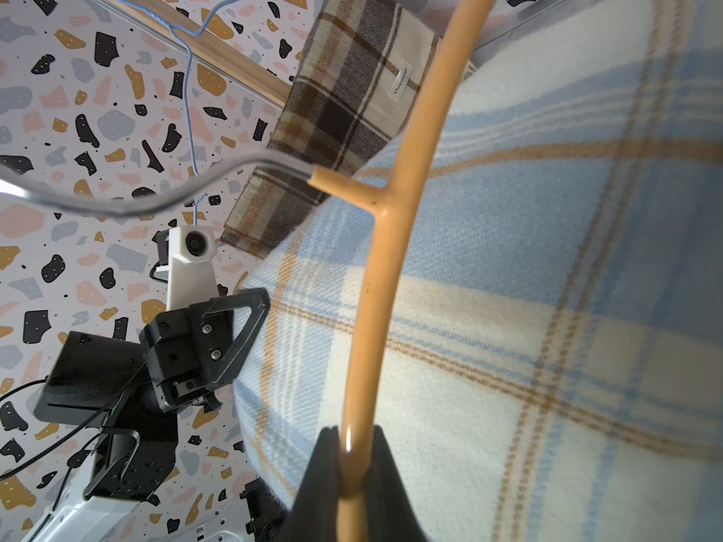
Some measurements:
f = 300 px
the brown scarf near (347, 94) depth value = 42.1cm
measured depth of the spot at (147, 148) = 61.7cm
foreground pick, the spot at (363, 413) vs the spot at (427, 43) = the spot at (363, 413)
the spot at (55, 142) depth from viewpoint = 53.5cm
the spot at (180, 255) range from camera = 25.2cm
